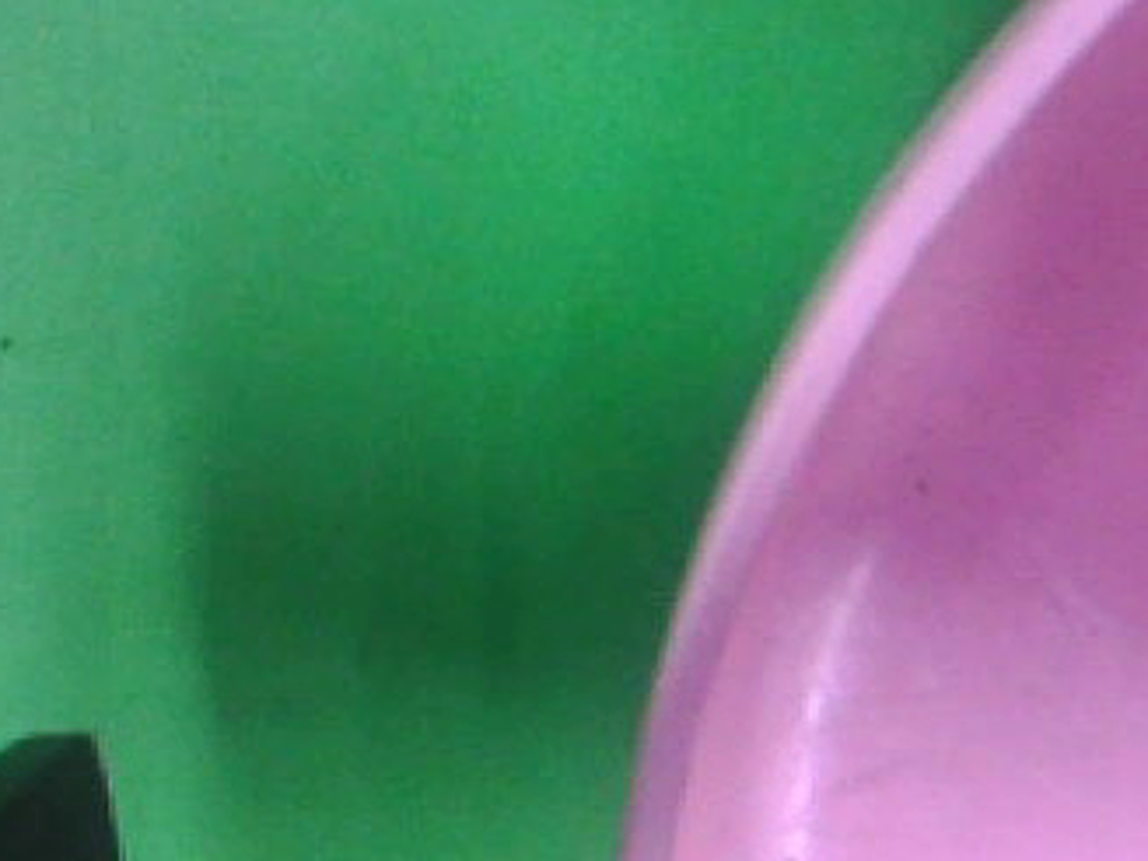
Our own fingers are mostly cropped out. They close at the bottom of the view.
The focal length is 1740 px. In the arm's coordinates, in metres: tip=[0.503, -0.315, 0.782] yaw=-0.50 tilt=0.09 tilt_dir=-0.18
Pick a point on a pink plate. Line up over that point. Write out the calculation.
Pink plate: at (1132, 757)
Going straight down, the gripper lands at: (676, 650)
Gap right in the picture ≈ 0.034 m
Gap up in the picture ≈ -0.003 m
Picture right, in the arm's axes = (cos(yaw), sin(yaw)) = (cos(-0.50), sin(-0.50)) = (0.878, -0.479)
Picture up, in the arm's axes = (-sin(yaw), cos(yaw)) = (0.479, 0.878)
Move = gap right · picture right + gap up · picture up = 0.034 · (0.878, -0.479) + (-0.003) · (0.479, 0.878) = (0.028, -0.019) m
Goal = tip + move = (0.503, -0.315) + (0.028, -0.019) = (0.531, -0.334) m
Length of the move = √(0.028² + (-0.019)²) = 0.034 m
Already lined up (within 0.02 m)? 0.034 ≥ 0.02, so no
